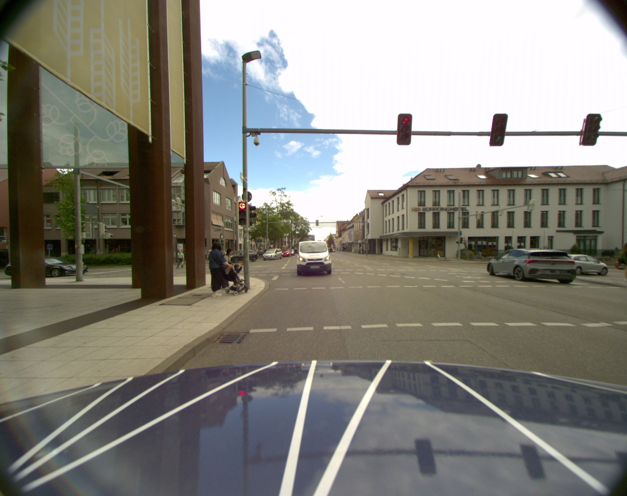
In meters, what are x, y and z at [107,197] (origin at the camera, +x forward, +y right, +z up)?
(31.95, -30.06, 7.68)

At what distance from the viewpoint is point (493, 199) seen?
106 feet

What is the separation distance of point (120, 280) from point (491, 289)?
1827 cm

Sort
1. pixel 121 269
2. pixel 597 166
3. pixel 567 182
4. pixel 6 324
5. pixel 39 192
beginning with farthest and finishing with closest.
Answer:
1. pixel 597 166
2. pixel 567 182
3. pixel 121 269
4. pixel 39 192
5. pixel 6 324

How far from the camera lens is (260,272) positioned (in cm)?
1528

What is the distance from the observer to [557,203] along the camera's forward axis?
3148 centimetres

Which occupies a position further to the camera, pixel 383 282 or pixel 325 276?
pixel 325 276

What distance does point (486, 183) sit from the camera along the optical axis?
103ft

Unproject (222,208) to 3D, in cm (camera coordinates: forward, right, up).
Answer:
(3543, -1491, 667)

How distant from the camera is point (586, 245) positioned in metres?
30.8

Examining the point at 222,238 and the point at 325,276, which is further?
the point at 222,238

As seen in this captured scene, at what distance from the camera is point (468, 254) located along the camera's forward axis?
29593 millimetres

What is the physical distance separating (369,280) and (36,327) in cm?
1032

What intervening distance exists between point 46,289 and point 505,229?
1759 inches

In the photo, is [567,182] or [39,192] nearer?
[39,192]

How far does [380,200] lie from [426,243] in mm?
13541

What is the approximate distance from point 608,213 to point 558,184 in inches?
313

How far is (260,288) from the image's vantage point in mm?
8786

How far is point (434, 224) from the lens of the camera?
32.4 m

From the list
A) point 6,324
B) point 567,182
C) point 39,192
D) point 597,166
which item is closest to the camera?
point 6,324

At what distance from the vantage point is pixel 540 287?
8.97 metres

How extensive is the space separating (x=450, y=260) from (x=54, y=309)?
33505 millimetres

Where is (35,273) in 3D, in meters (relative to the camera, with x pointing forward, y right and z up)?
(8.51, -10.80, -0.89)
